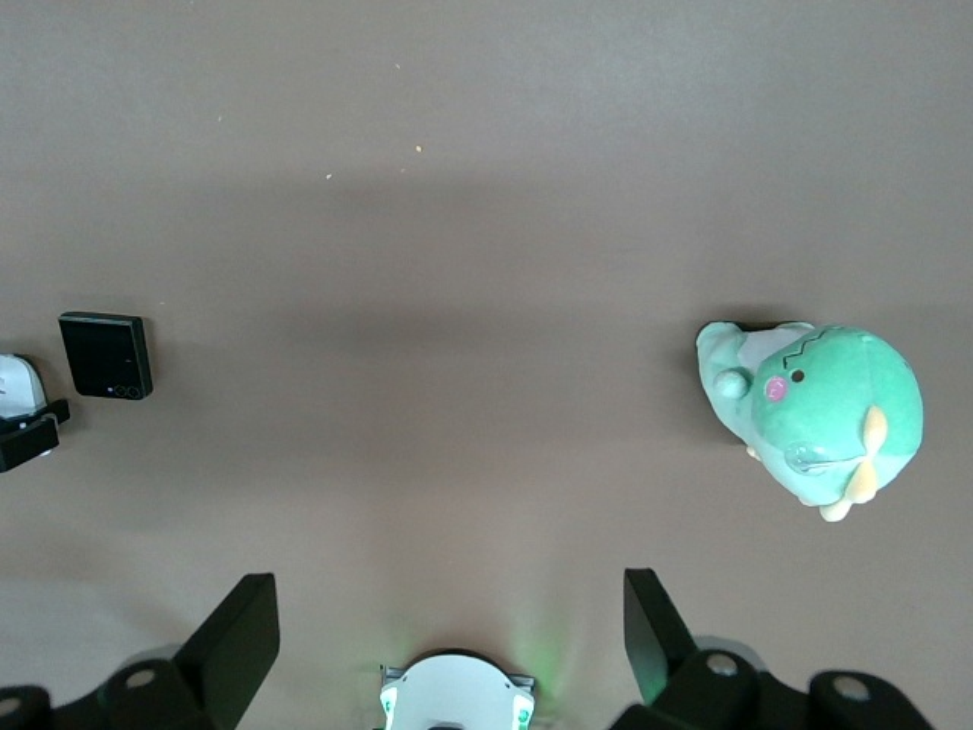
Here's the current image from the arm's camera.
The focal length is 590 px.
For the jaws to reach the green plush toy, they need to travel 0.223 meters to the right, 0.014 meters up and 0.207 meters forward.
